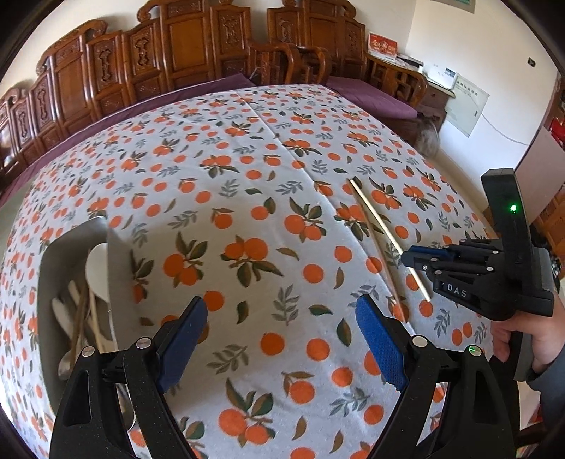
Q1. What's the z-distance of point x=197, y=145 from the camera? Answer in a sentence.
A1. It's roughly 13.0 inches from the lens.

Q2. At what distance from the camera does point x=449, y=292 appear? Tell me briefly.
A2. Depth: 5.2 inches.

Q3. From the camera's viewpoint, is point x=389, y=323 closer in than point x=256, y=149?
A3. Yes

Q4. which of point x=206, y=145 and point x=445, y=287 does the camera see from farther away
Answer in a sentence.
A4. Point x=206, y=145 lies farther out.

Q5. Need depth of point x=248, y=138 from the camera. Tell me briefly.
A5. About 13.6 inches from the camera.

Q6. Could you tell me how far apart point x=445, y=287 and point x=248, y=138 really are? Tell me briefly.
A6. Close to 14.0 inches.

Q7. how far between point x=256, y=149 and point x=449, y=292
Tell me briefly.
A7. Approximately 12.7 inches.

